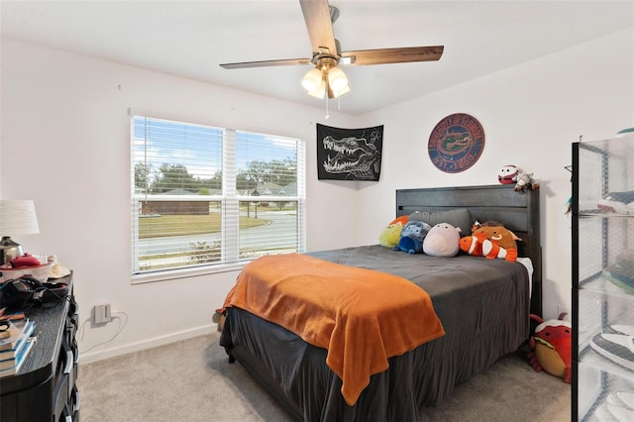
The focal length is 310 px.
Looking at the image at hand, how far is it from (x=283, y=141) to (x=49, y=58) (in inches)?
87.0

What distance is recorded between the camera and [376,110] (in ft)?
13.8

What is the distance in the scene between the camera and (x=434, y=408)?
1881 millimetres

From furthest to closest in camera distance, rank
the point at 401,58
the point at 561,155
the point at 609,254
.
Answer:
1. the point at 561,155
2. the point at 401,58
3. the point at 609,254

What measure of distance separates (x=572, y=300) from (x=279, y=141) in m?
3.11

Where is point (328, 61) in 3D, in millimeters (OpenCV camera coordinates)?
(66, -861, 1775)

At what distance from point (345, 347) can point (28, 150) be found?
2749mm

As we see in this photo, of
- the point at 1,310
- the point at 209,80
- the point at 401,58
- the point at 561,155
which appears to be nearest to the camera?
the point at 1,310

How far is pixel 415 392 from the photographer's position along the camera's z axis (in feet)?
5.27

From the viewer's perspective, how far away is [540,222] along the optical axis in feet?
8.84

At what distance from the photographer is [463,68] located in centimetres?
288

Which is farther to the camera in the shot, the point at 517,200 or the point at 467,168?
the point at 467,168

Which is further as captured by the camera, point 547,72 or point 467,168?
point 467,168

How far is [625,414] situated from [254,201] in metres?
3.23

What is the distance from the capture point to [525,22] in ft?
7.04

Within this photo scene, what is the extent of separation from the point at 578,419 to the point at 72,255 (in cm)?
349

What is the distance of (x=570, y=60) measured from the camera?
8.30 ft

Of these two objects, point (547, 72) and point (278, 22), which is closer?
point (278, 22)

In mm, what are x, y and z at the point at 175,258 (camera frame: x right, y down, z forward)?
(-1422, 474, 3098)

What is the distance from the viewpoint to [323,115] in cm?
407

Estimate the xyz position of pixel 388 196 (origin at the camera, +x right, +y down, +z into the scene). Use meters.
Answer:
(0.95, -0.19, 4.07)

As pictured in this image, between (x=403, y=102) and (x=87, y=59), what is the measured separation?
128 inches

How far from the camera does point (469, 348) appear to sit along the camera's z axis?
1899 mm
